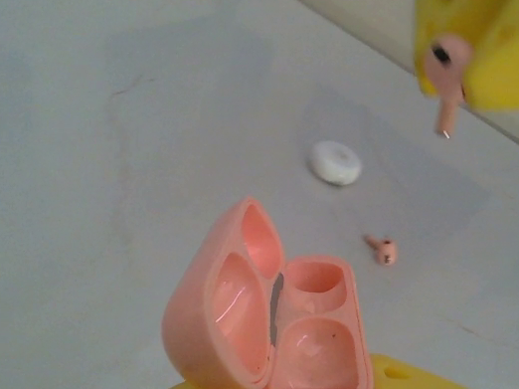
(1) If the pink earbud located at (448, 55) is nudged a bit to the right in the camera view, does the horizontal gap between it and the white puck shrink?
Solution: no
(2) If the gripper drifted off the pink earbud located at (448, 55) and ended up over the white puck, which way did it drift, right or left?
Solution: left
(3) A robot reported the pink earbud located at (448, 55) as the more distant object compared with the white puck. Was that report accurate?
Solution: no
